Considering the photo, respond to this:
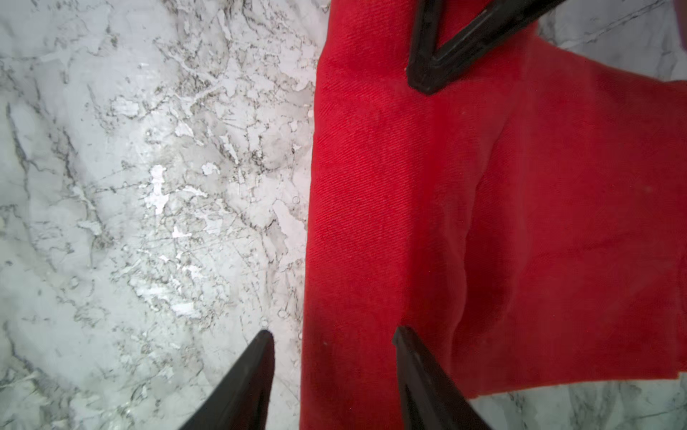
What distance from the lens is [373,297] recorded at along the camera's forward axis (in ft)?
0.377

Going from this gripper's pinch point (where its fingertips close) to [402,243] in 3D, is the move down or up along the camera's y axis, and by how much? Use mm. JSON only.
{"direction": "up", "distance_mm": 36}

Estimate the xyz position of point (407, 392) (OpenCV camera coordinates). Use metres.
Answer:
(0.027, 0.063, 0.088)

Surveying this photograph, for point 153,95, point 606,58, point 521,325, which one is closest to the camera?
point 153,95

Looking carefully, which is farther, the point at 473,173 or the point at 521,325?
the point at 521,325

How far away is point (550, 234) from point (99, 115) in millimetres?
287

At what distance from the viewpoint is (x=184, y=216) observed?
5.75 inches

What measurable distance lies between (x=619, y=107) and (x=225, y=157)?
0.260 m

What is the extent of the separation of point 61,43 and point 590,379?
0.412 m

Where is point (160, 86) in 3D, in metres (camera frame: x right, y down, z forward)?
(-0.102, -0.067, 0.140)

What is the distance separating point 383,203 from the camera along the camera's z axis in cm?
11.5

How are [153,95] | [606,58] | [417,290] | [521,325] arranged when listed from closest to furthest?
[417,290], [153,95], [521,325], [606,58]

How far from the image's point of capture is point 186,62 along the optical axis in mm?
142

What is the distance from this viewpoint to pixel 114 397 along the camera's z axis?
0.472ft

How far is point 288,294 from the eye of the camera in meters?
0.161

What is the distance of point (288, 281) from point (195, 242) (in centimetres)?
6.2

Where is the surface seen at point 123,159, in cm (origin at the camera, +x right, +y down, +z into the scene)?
(-12.2, -2.7, 13.8)

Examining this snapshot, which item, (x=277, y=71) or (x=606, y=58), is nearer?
(x=277, y=71)

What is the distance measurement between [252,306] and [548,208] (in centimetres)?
20.4

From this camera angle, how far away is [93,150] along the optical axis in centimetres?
13.5

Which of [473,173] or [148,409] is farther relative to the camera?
[148,409]

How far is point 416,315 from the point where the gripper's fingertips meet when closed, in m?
0.043

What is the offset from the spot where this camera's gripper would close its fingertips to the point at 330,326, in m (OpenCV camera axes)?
(-0.003, 0.001, 0.019)

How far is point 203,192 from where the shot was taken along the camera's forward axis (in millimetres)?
147

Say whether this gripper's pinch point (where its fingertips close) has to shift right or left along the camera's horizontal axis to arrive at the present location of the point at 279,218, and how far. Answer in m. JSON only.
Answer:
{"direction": "left", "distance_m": 0.037}

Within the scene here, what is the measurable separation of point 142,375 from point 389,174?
183 mm

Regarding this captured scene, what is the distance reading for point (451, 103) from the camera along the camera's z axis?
0.118 meters
